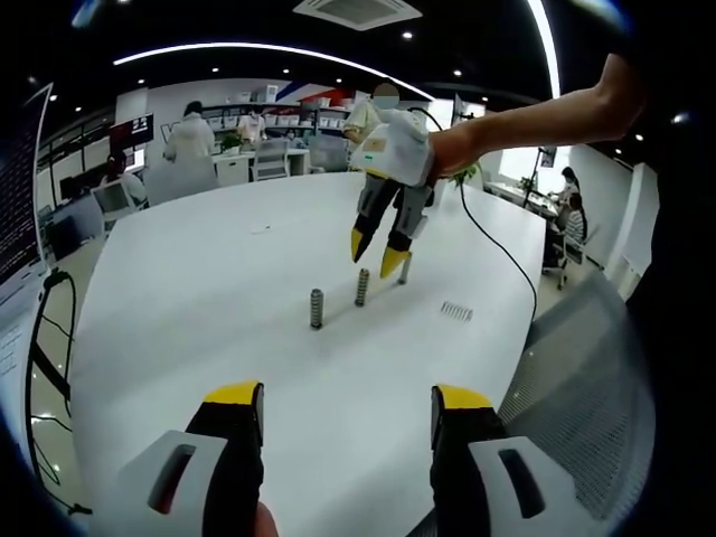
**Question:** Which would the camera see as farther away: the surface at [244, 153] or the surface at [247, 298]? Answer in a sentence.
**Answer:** The surface at [244, 153] is further away.

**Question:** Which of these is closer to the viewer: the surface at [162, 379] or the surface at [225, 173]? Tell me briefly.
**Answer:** Should be the surface at [162, 379].

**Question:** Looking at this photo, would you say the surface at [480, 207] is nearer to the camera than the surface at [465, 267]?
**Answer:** No

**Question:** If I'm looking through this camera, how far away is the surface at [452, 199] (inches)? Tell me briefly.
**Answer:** About 43.4 inches from the camera.

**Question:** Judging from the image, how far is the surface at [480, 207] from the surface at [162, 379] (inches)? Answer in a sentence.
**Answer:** It comes to 54.1 inches.

